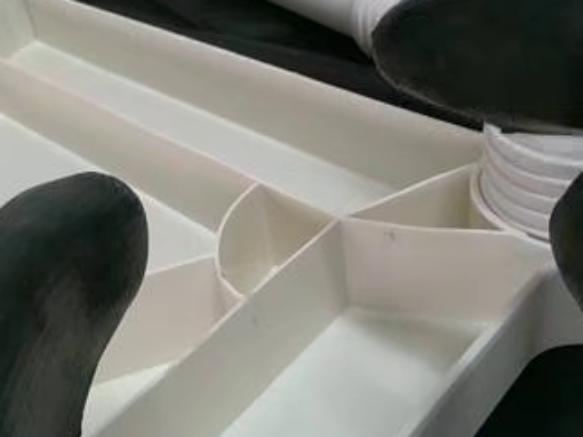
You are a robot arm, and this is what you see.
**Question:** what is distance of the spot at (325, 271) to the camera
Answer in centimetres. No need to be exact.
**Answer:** Maybe 19 centimetres.

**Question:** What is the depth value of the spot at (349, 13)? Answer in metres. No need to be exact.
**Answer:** That's 0.31 metres.

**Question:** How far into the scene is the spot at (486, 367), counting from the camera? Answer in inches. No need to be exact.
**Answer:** The depth is 7 inches.

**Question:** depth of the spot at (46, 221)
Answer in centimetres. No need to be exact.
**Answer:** That's 8 centimetres.

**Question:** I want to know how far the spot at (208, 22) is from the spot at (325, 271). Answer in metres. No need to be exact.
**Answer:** roughly 0.20 metres

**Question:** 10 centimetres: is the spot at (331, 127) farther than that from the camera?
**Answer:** yes

